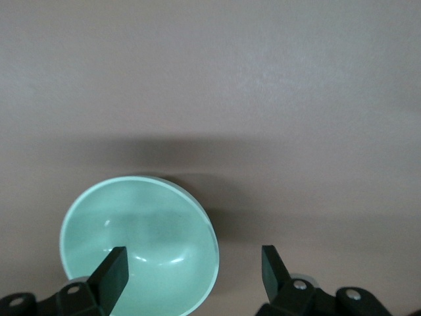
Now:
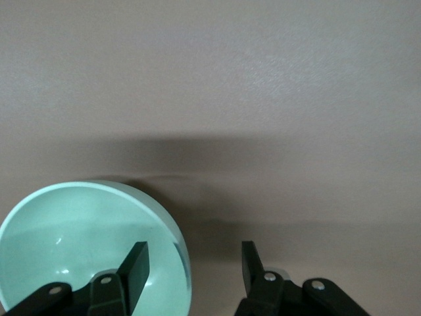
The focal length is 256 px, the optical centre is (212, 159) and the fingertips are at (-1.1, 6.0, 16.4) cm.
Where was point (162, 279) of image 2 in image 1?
[191, 255]
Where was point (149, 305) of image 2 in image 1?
[177, 278]
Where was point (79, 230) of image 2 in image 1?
[124, 215]
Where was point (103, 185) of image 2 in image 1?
[152, 179]
